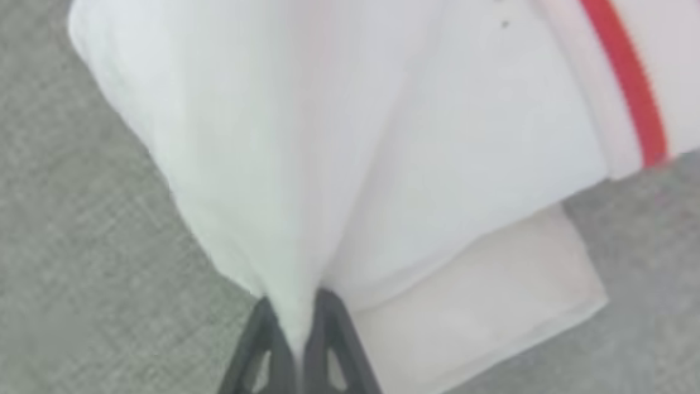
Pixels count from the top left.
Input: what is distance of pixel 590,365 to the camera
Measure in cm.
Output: 13.0 cm
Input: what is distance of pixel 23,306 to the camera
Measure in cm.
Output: 13.2 cm
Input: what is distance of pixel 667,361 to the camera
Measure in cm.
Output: 13.0 cm
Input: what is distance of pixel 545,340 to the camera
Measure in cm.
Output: 12.6 cm
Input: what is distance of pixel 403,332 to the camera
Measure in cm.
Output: 11.9 cm
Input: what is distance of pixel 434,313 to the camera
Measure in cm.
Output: 12.0 cm
